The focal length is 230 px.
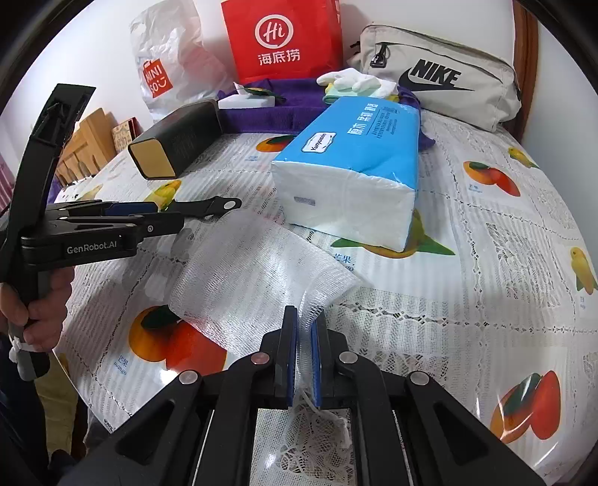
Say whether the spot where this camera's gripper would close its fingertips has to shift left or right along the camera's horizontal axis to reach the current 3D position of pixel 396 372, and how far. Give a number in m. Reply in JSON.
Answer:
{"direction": "right", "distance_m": 0.047}

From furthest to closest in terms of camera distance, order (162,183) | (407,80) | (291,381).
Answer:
(407,80) → (162,183) → (291,381)

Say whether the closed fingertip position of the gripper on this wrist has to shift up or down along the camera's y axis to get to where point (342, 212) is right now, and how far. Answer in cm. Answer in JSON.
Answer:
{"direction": "up", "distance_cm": 6.2}

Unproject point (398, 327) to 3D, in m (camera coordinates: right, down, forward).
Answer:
(0.052, 0.040, 0.116)

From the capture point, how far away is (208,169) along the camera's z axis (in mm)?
242

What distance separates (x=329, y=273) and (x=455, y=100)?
0.417 metres

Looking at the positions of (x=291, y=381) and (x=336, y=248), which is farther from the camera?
(x=336, y=248)

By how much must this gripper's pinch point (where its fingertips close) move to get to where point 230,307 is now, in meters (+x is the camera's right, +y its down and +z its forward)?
(-0.046, -0.004, 0.004)

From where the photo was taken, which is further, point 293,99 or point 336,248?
point 293,99

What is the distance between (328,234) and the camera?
0.530 ft

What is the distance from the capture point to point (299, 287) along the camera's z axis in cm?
13.1

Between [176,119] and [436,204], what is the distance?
30.8 centimetres

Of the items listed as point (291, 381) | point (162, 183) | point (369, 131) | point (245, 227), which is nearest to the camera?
point (291, 381)

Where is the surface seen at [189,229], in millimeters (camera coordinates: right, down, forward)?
(-98, -21, 181)

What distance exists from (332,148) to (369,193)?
0.036 meters

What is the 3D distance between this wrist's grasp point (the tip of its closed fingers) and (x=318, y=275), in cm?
2.6

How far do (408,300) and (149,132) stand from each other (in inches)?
13.03

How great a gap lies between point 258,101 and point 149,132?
0.535 ft

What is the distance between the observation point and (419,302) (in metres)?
0.123

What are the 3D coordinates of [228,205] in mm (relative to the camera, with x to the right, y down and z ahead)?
(-66, -43, 192)

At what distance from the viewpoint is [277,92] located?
395 mm

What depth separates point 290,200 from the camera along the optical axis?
15.1cm

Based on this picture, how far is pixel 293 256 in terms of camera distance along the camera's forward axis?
145 millimetres

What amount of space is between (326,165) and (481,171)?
0.218 metres

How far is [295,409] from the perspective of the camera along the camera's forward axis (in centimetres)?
9.6

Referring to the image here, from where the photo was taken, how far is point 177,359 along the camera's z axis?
0.377ft

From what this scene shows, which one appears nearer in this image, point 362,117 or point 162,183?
point 362,117
